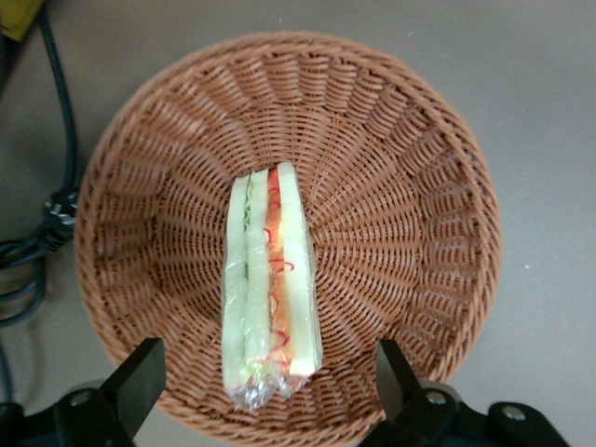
- Determine whether the basket near 401,185 lies to the right or left of the gripper in image coordinates.
- right
- Relative to the basket near 401,185, is the sandwich on the left or the right in the image?
- left
- I need the image direction: is the basket near 401,185 up or down from the sandwich in this shot?
- up
- Would the fingertips end up short of the basket near 401,185 if the gripper moved forward exactly 18 cm? Answer yes or no.
- no
